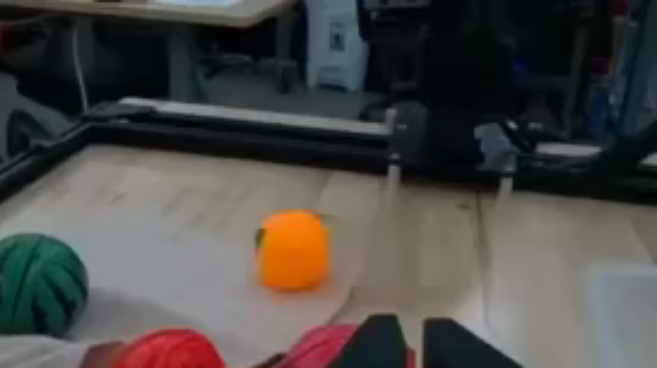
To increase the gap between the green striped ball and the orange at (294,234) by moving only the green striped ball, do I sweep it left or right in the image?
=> Left.
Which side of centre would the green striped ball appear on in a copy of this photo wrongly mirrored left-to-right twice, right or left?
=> Left.
